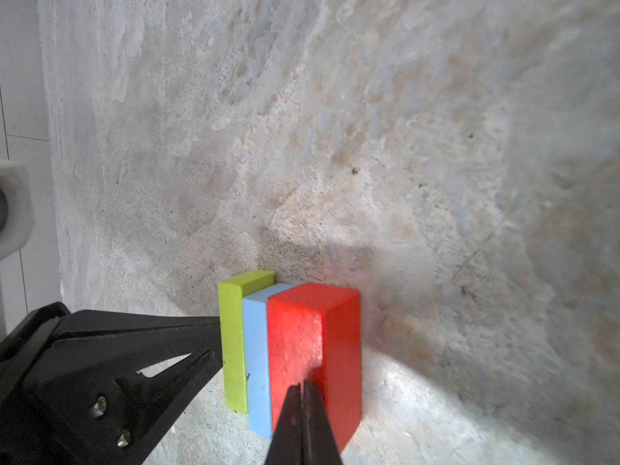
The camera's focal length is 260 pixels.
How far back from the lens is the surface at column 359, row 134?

10.9 centimetres

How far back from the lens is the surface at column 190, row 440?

21.5 centimetres

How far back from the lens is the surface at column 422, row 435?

10.0 centimetres

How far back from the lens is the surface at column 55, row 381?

9.0 centimetres

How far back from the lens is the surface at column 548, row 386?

7.8 centimetres

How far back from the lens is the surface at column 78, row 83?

31.1 centimetres

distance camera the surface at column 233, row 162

15.7 centimetres

